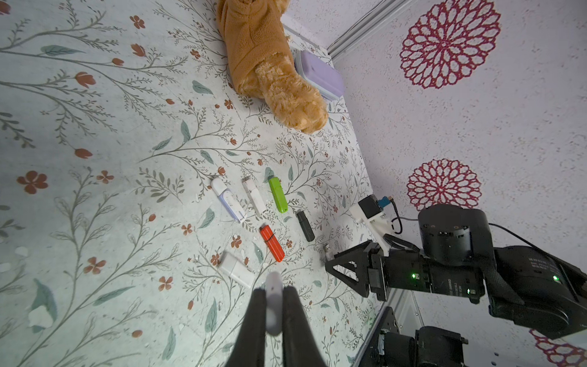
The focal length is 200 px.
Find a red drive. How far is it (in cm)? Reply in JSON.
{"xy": [267, 235], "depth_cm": 32.2}
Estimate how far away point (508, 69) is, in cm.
50.4
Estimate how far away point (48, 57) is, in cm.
19.7
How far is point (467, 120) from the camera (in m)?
0.565
